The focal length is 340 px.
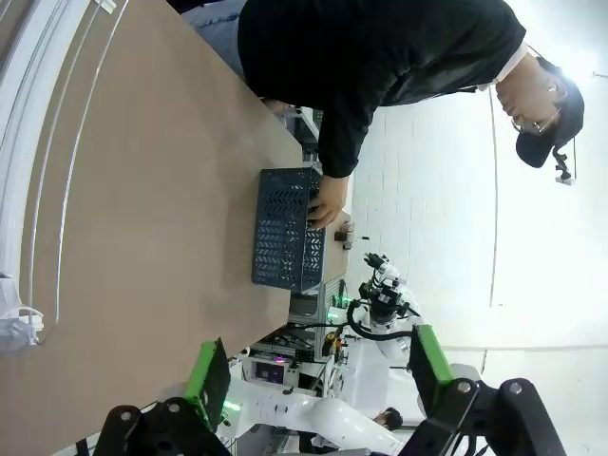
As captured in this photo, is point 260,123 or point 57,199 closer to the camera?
point 57,199

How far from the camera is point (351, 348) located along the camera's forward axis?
2921 mm

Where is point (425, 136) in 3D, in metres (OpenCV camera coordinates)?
(1.588, -1.523, 4.437)

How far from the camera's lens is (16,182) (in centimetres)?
22.7

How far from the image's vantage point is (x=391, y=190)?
4508mm

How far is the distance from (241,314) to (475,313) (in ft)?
13.17

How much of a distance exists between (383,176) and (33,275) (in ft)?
15.04

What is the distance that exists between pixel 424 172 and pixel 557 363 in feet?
10.48

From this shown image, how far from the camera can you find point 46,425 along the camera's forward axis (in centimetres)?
25.6

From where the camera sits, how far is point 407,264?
171.36 inches

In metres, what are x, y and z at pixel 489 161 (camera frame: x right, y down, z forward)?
(2.424, -1.150, 4.136)

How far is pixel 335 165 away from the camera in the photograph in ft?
2.24

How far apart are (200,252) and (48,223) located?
315 mm

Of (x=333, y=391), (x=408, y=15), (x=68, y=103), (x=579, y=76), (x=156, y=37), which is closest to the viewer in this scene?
(x=68, y=103)

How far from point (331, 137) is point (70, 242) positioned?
50.9cm

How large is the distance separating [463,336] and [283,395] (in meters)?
3.80

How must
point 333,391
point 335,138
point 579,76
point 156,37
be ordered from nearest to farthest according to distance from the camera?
1. point 156,37
2. point 335,138
3. point 333,391
4. point 579,76

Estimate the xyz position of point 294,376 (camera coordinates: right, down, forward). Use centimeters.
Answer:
(-14.4, 117.6, 293.2)

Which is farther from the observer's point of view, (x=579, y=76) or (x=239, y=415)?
(x=579, y=76)

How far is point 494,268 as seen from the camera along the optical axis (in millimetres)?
3989

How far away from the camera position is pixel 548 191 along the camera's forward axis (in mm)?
3827

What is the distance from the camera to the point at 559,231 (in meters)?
3.73

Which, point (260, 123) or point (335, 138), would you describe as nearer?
point (335, 138)
